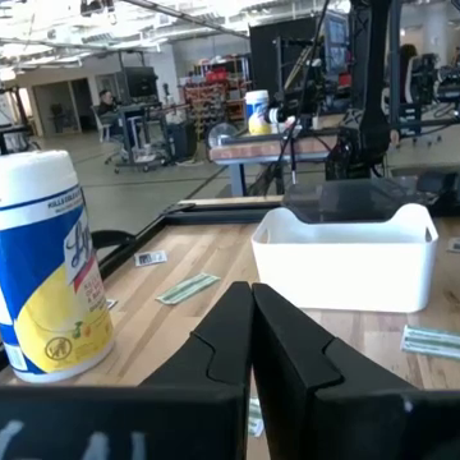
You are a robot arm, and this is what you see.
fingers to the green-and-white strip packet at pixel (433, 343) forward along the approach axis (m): 0.225
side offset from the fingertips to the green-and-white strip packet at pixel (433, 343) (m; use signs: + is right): 0.186
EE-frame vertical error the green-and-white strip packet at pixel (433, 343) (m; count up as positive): -0.168
